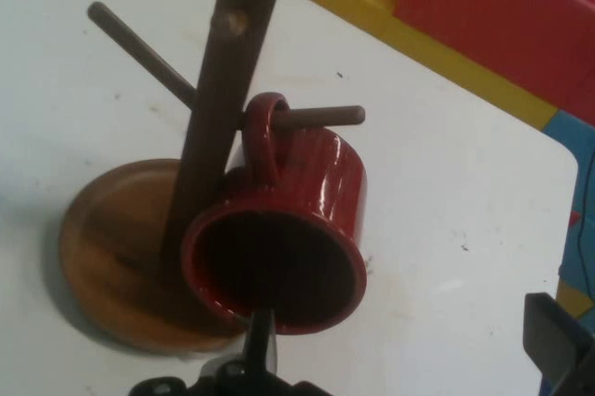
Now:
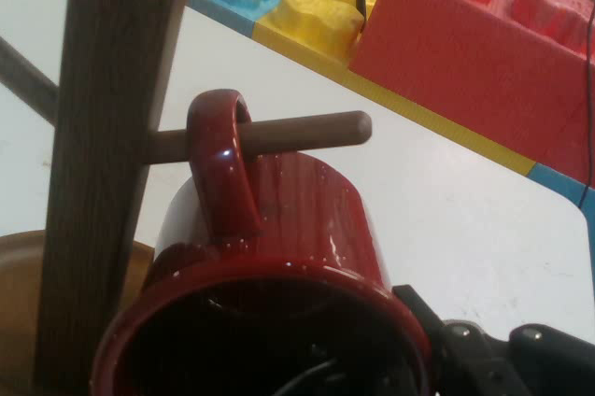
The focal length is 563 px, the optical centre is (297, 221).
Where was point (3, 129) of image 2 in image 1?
[120, 82]
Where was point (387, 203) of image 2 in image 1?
[405, 146]
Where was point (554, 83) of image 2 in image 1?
[579, 38]
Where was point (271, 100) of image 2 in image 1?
[318, 56]
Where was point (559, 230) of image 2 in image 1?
[550, 173]
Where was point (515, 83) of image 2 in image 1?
[543, 36]
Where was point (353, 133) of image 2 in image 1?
[353, 118]
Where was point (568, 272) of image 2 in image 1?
[549, 208]
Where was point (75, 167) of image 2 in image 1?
[200, 131]
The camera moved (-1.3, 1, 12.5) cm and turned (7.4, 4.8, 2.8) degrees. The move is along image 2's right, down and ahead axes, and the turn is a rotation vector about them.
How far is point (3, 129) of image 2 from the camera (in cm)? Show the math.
Match in image 1: (120, 82)
Lens distortion: small
Corrected for the turn = (120, 82) rotated by (-7.4, -4.8, -2.8) degrees = (66, 164)
Disparity in x = 66 - 3 = 63 px
Pixels from centre = 66 - 297 = -231 px
Depth = (focal length × move right - pixels from centre × move ahead) / disparity = (563 × (-1.3) - (-231) × 12.5) / 63 = (-731.9 - (-2887.5)) / 63 = 2155.6 / 63 = 34.2 cm
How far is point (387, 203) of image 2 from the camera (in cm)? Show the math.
Match in image 1: (405, 146)
Lens distortion: small
Corrected for the turn = (405, 146) rotated by (-7.4, -4.8, -2.8) degrees = (354, 216)
Disparity in x = 354 - 387 = -33 px
Pixels from centre = 354 - 297 = 57 px
Depth = (focal length × move right - pixels from centre × move ahead) / disparity = (563 × (-1.3) - 57 × 12.5) / (-33) = (-731.9 - 712.5) / (-33) = -1444.4 / (-33) = 43.8 cm
